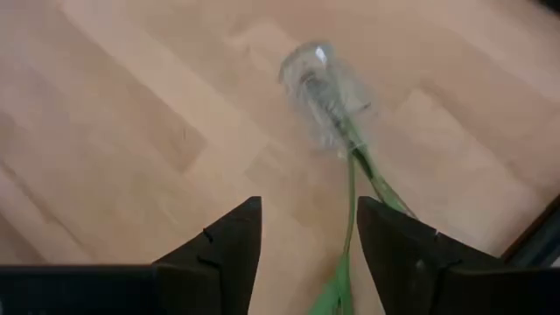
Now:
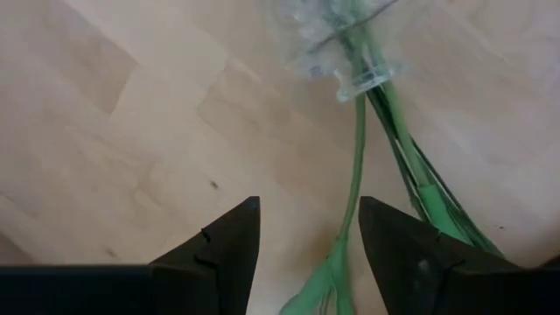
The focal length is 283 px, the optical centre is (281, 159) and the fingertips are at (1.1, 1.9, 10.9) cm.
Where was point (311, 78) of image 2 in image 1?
[322, 147]
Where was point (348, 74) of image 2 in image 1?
[343, 144]
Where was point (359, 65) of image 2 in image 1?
[348, 142]
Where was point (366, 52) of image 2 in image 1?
[351, 135]
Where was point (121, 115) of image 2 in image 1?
[191, 175]
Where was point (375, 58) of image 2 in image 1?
[357, 138]
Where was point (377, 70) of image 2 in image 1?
[357, 142]
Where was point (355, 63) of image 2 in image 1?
[346, 141]
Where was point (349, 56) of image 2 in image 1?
[342, 136]
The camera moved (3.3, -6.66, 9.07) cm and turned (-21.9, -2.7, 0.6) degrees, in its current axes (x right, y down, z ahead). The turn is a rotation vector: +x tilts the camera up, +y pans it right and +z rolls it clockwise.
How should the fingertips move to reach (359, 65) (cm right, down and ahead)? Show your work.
Same point in image 1: (348, 142)
Lens distortion: small
Corrected for the turn = (348, 142) rotated by (21.9, 2.7, -0.6) degrees = (370, 23)
Disparity in y = 23 - 65 = -42 px
Pixels from centre = 23 - 159 = -136 px
Depth = (focal length · move down - pixels from centre · move ahead) / disparity = (283 · (-6.66) - (-136) · 9.07) / (-42) = (-1884.78 - (-1233.52)) / (-42) = -651.26 / (-42) = 15.5 cm
Right of the camera = (x - centre x) · depth / focal length = (359 - 281) · 15.5 / 283 = 4.3 cm
Down from the camera = (y - centre y) · depth / focal length = (65 - 159) · 15.5 / 283 = -5.1 cm
Offset = (right, down, depth) - fingertips = (4.3, -5.1, 15.5) - (1.1, 1.9, 10.9) = (3.2, -7.0, 4.6) cm
Is that point where the fingertips would close? no
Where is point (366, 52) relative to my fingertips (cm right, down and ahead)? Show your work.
Same point in image 1: (351, 135)
Lens distortion: small
Corrected for the turn = (351, 135) rotated by (21.9, 2.7, -0.6) degrees = (374, 14)
Disparity in y = 14 - 52 = -38 px
Pixels from centre = 14 - 159 = -145 px
Depth = (focal length · move down - pixels from centre · move ahead) / disparity = (283 · (-6.66) - (-145) · 9.07) / (-38) = (-1884.78 - (-1315.15)) / (-38) = -569.63 / (-38) = 15.0 cm
Right of the camera = (x - centre x) · depth / focal length = (366 - 281) · 15.0 / 283 = 4.5 cm
Down from the camera = (y - centre y) · depth / focal length = (52 - 159) · 15.0 / 283 = -5.7 cm
Offset = (right, down, depth) - fingertips = (4.5, -5.7, 15.0) - (1.1, 1.9, 10.9) = (3.4, -7.6, 4.1) cm
Is that point where the fingertips would close? no
